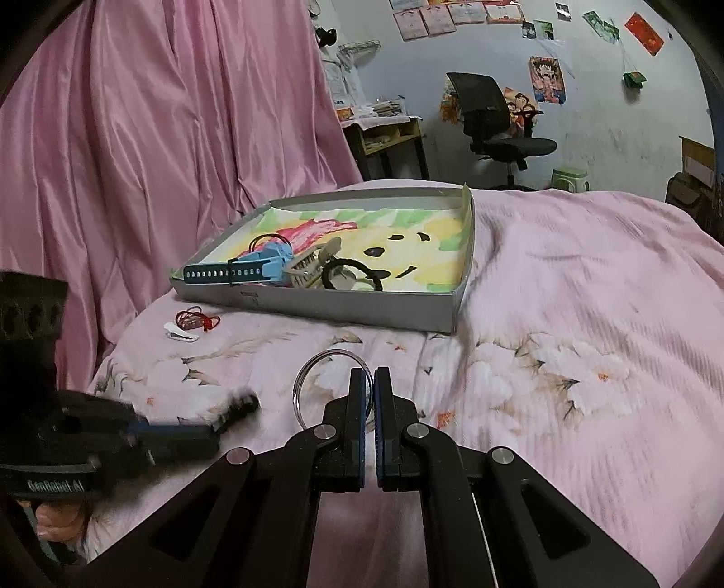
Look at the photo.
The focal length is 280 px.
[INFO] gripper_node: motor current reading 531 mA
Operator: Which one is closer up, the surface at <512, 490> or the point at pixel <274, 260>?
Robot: The surface at <512, 490>
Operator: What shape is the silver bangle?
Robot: A round ring
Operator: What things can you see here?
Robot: Bed, shallow box, bangle, curtain, office chair, desk
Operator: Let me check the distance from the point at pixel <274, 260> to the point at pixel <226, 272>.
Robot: About 0.05 metres
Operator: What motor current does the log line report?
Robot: 531 mA
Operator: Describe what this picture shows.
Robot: A robot gripper is over a bed with a floral cover, where a shallow box holds some small accessories, with a curtain and an office chair behind.
